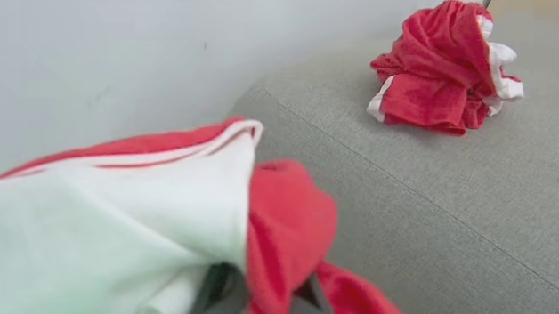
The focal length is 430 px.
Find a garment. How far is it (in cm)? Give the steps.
Location: (449, 86)
Opposite edges: (403, 23), (472, 128)
Size in the image = sqrt((472 - 403)^2 + (128 - 23)^2) = 126 px
Actual size: about 13.3 cm
Distance from the camera = focal length * actual size / size in the image = 430 * 13.3 / 126 = 45.4 cm
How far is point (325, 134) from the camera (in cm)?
46.5
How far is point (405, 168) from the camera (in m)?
0.431
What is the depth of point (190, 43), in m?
0.704
